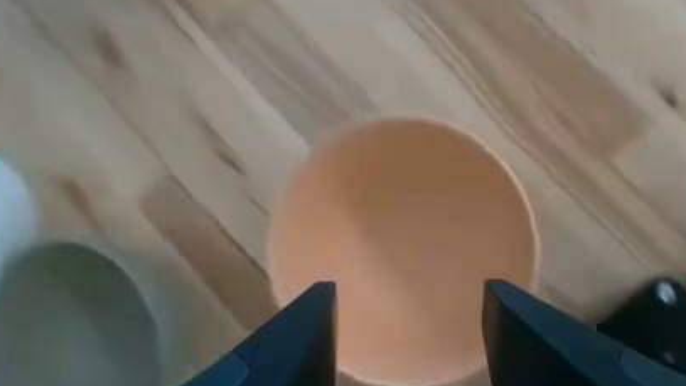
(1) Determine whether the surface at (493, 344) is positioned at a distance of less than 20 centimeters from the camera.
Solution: Yep
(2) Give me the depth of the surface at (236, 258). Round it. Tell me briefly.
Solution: Estimated at 41 centimeters.
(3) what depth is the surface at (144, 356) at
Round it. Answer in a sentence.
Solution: The surface at (144, 356) sits about 41 centimeters away.
